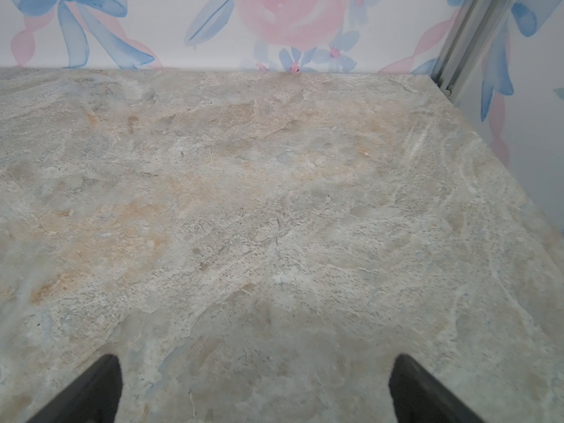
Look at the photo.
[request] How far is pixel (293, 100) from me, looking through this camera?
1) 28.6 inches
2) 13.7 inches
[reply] 2) 13.7 inches
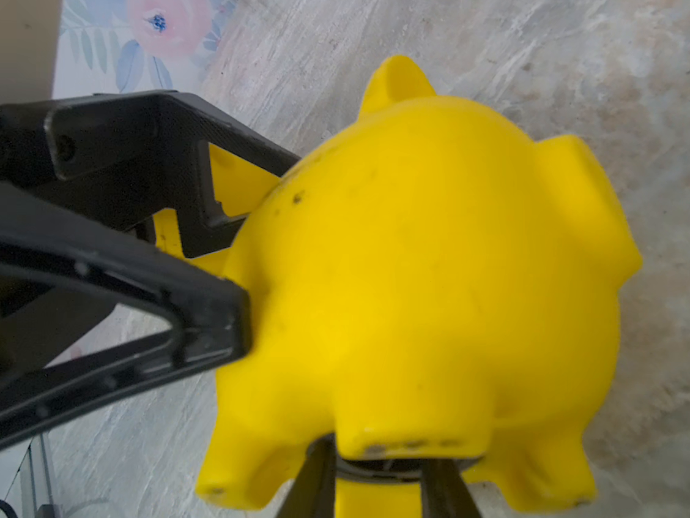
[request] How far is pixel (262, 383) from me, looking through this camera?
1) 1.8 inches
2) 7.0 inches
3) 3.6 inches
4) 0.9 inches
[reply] 3) 3.6 inches
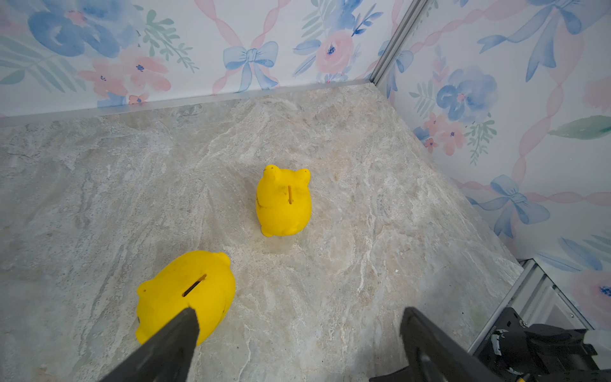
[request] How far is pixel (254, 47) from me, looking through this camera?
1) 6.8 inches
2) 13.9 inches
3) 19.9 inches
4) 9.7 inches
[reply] 3) 19.9 inches
